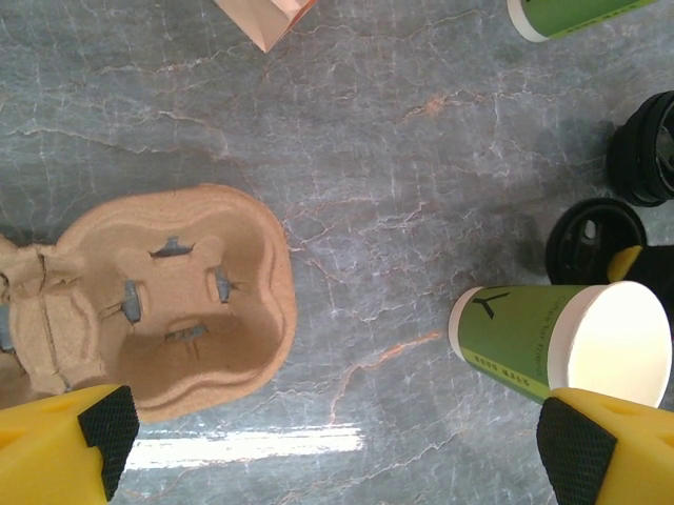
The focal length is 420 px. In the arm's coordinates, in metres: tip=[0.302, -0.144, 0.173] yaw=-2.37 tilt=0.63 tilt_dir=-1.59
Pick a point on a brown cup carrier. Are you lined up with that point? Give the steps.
Brown cup carrier: at (159, 305)
Where the gripper would land if lowered vertically: (212, 309)
Gap right in the picture ≈ -0.028 m
Gap up in the picture ≈ 0.004 m
Picture right, in the arm's axes = (cos(yaw), sin(yaw)) = (cos(-2.37), sin(-2.37)) = (-0.717, -0.697)
Picture up, in the arm's axes = (-sin(yaw), cos(yaw)) = (0.697, -0.717)
Move = gap right × picture right + gap up × picture up = -0.028 × (-0.717, -0.697) + 0.004 × (0.697, -0.717) = (0.023, 0.017) m
New position = tip + move = (0.302, -0.144) + (0.023, 0.017) = (0.325, -0.127) m
Distance to move = √(0.023² + 0.017²) = 0.029 m
Lined up (within 0.02 m)? 0.029 ≥ 0.02, so no
